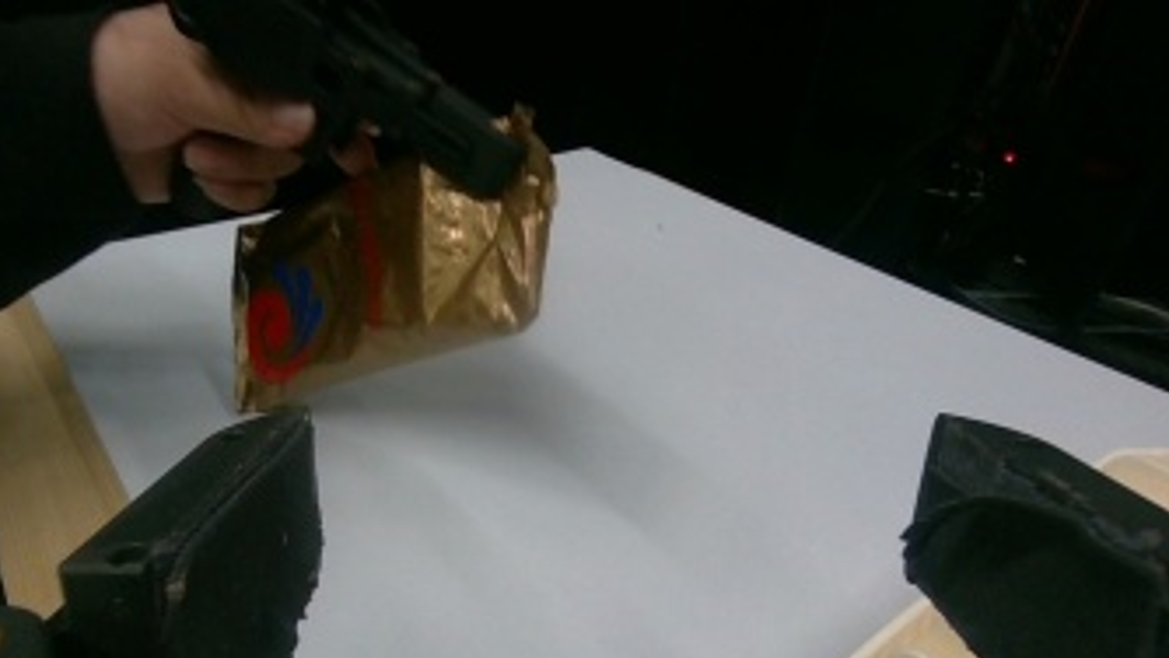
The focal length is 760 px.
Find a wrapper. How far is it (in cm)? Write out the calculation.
Location: (393, 271)
Opposite edges: (351, 179), (424, 353)
Apparent size = sqrt((424 - 351)^2 + (353 - 179)^2) = 189 px
Actual size ≈ 8.1 cm
Depth = focal length * actual size / apparent size = 760 * 8.1 / 189 = 32.6 cm
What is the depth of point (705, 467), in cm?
36.4
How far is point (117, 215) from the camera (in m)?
0.316
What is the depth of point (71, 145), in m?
0.286
